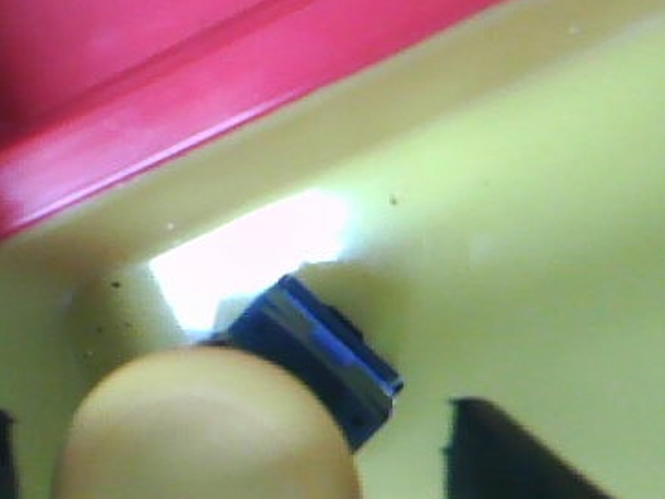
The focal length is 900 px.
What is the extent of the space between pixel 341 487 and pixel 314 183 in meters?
0.084

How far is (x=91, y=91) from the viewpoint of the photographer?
0.179m

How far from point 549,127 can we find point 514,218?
18 millimetres

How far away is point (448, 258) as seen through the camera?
18.0 cm

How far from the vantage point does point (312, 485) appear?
10.5cm

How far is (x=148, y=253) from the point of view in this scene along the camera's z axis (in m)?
0.182

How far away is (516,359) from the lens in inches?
7.11

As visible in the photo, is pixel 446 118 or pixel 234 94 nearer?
pixel 234 94

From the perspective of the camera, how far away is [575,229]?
17.8 centimetres

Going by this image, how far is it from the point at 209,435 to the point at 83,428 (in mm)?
17

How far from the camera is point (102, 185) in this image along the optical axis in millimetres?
154

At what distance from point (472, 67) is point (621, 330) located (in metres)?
0.057

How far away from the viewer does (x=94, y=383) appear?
18.5 centimetres

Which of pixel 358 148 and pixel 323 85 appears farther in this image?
pixel 358 148

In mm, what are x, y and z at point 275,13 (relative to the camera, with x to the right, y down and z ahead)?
(-10, -40, 155)

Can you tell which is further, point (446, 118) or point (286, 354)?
point (446, 118)

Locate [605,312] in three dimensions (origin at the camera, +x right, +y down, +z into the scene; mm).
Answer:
(51, 12, 179)

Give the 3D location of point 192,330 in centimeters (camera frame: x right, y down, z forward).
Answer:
(-2.9, 1.7, 18.5)

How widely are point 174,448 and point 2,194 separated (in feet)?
0.231

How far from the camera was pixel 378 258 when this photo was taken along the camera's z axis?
18.1cm

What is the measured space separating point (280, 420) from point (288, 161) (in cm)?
7.5
